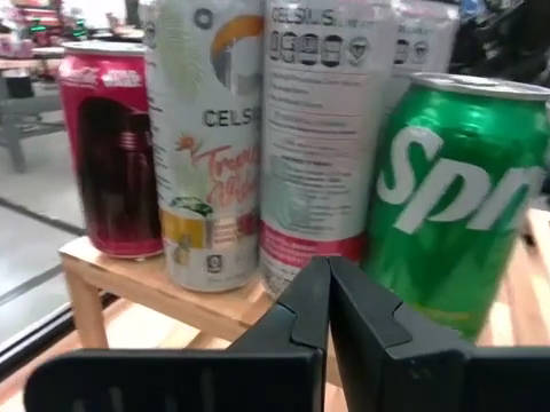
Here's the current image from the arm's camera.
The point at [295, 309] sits 0.071 metres from the camera.
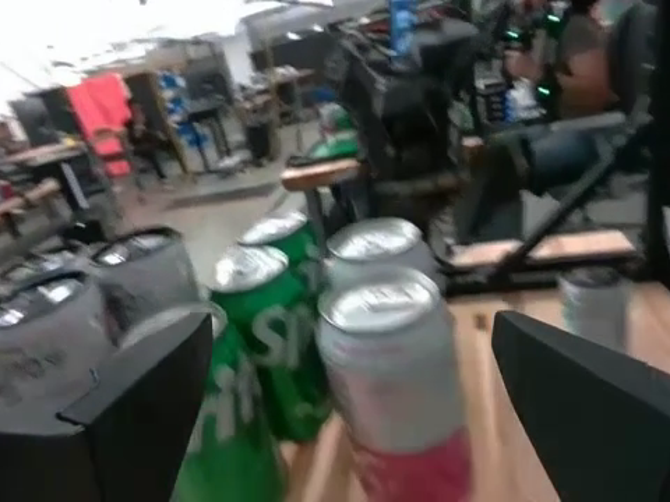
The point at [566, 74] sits 1.747 metres from the camera.
